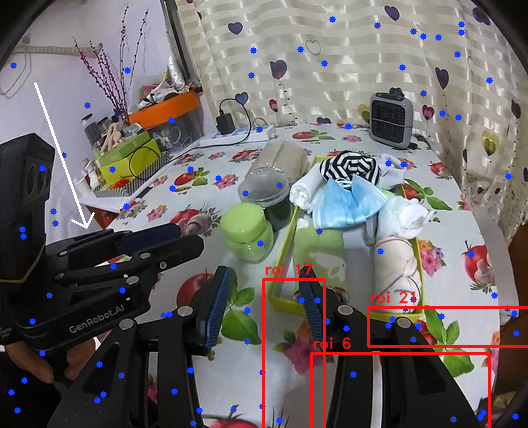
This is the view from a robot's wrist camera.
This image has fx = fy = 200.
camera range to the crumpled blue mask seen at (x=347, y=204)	22 cm
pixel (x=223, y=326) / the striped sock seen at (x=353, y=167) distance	26 cm
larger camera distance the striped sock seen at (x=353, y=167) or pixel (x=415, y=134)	Pixel (x=415, y=134)
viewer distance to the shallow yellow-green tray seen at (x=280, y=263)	21 cm
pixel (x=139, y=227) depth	38 cm
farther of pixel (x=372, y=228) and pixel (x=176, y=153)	Pixel (x=176, y=153)
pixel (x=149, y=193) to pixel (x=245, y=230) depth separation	28 cm
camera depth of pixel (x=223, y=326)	20 cm
